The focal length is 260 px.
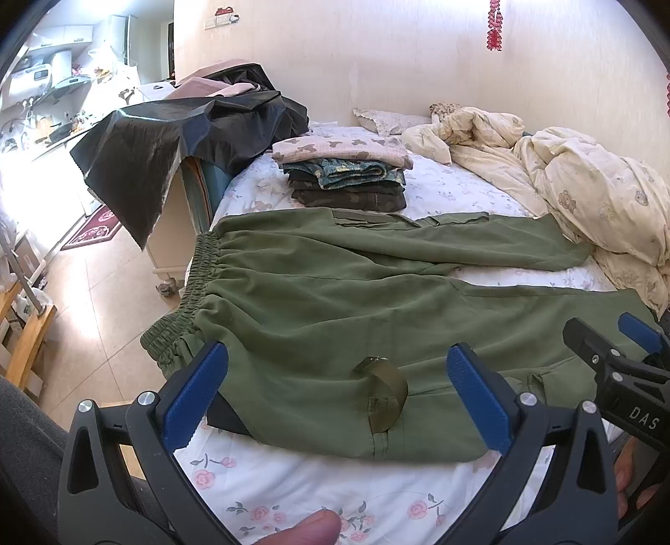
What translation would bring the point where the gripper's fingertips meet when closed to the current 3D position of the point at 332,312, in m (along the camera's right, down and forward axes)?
(-0.005, 0.017, 0.186)

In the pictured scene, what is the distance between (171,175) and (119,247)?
126.9 cm

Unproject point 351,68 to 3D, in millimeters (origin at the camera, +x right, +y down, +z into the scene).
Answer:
(90, -1218, 1210)

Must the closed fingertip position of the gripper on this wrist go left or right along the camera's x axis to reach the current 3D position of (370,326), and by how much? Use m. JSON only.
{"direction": "right", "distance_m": 0.040}

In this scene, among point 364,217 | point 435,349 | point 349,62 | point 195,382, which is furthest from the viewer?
point 349,62

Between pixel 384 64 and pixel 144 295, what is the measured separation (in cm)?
181.5

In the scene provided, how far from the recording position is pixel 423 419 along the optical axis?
213mm

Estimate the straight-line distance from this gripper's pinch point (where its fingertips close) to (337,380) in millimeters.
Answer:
147

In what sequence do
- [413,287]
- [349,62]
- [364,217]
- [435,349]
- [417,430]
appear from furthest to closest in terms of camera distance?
1. [349,62]
2. [364,217]
3. [413,287]
4. [435,349]
5. [417,430]

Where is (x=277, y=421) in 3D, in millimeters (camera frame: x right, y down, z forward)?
(-50, 128, 189)

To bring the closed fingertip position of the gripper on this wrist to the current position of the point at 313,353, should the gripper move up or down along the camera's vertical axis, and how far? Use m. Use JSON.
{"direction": "down", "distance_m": 0.055}

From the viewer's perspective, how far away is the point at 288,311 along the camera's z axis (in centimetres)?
31.1

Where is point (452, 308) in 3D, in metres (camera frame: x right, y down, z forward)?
(0.170, 0.055, 0.348)

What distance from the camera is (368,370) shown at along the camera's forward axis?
0.25 m

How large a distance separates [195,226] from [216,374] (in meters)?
0.53

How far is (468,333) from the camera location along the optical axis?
0.31 metres

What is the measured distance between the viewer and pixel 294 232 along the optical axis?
422 millimetres

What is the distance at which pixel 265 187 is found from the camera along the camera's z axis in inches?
23.59

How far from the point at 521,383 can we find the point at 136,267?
1.50m

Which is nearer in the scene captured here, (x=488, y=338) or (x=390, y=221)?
(x=488, y=338)

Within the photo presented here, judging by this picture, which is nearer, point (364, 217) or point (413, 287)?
point (413, 287)

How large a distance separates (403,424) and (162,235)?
85.5 cm

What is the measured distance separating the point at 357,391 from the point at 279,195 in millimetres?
477

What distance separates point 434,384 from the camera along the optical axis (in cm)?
24.7

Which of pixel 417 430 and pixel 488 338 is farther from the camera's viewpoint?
pixel 488 338

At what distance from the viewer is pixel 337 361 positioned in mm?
268

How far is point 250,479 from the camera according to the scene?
164mm
